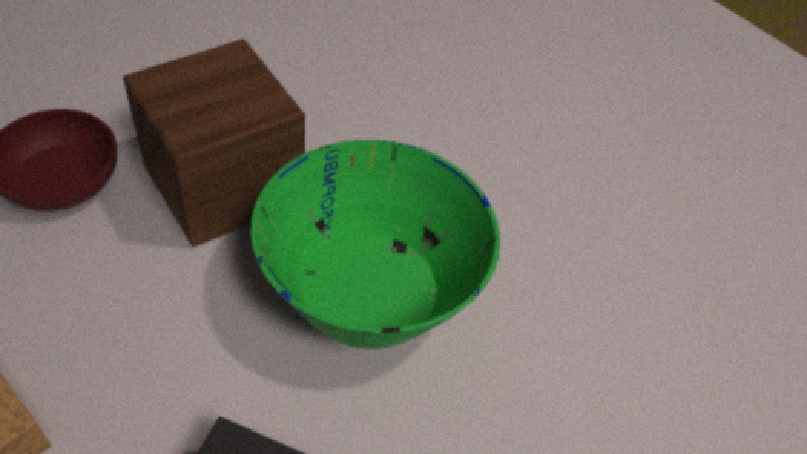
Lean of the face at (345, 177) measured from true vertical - 23°
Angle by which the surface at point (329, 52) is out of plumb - 90°
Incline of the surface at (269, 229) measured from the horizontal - 68°
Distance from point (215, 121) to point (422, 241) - 10.9 cm
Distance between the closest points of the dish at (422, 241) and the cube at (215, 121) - 0.8 cm
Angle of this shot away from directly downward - 40°
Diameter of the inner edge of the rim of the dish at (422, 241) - 9.8 cm
